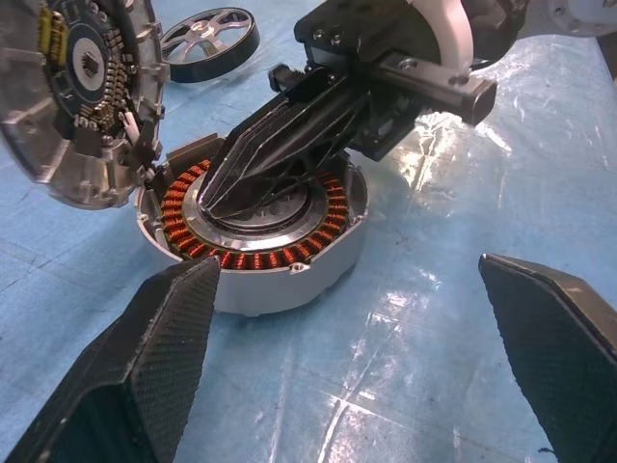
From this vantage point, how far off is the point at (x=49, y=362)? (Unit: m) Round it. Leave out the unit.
0.15

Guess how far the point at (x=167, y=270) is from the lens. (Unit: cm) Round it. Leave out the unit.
9

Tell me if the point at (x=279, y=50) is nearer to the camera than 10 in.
No

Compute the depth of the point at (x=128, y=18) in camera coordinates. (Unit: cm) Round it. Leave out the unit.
13

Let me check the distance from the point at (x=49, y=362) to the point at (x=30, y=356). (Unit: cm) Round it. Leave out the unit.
1

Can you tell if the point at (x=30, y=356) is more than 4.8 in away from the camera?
Yes

